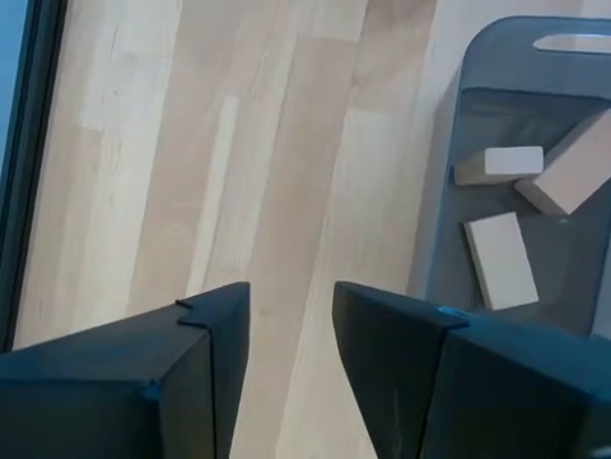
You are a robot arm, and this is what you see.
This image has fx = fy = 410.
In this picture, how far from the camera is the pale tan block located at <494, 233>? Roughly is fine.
0.27 meters
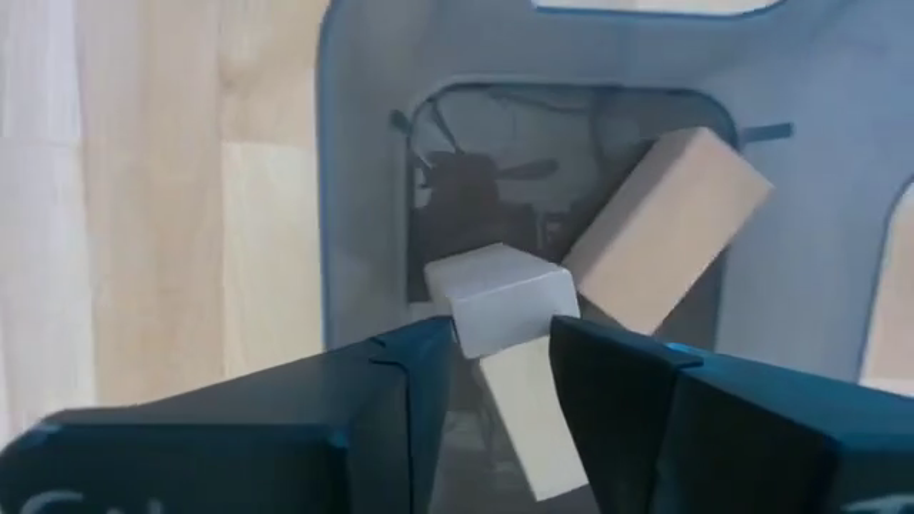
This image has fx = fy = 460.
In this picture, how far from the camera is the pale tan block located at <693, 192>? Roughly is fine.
0.14 meters
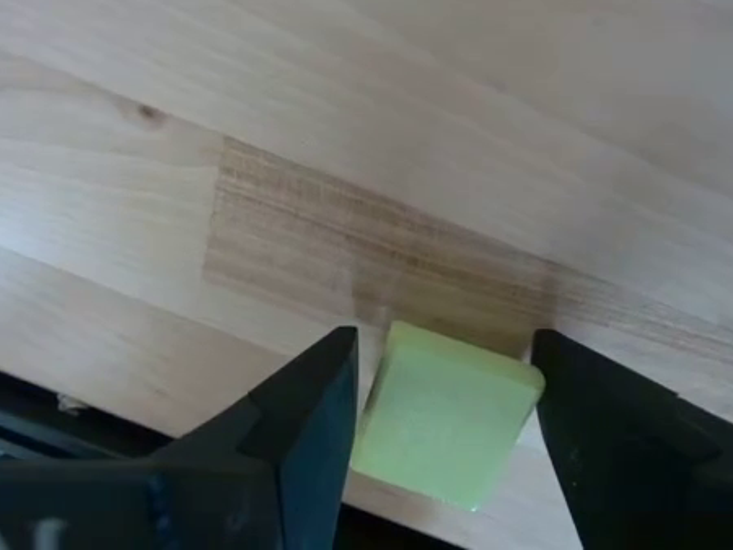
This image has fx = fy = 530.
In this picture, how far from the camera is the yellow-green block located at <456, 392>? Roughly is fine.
0.10 meters
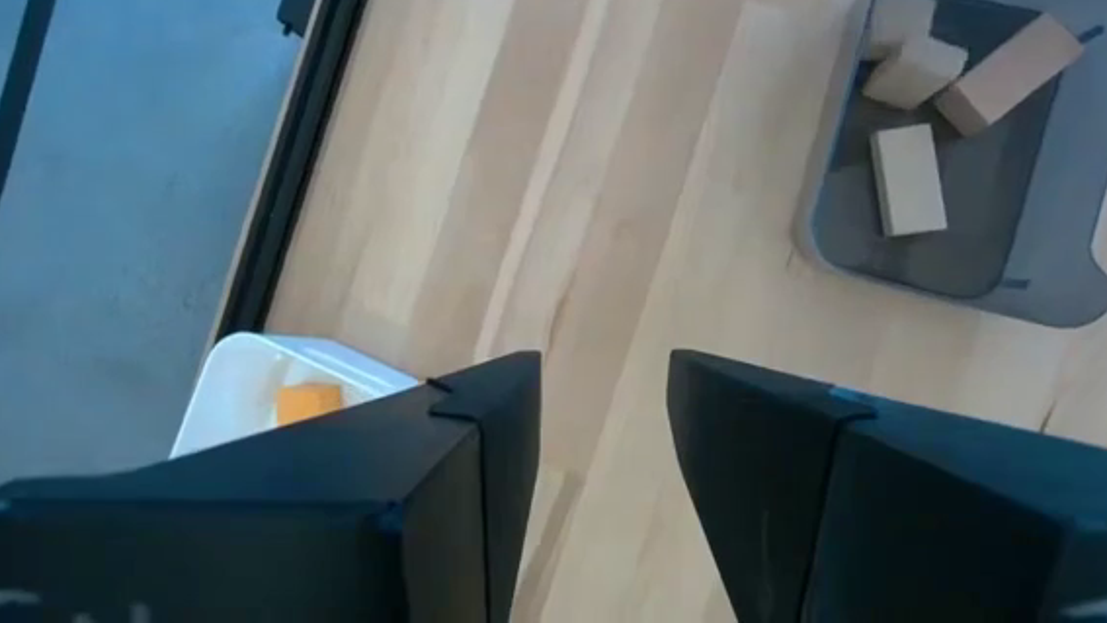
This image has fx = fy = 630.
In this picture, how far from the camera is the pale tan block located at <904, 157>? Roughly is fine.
0.36 meters
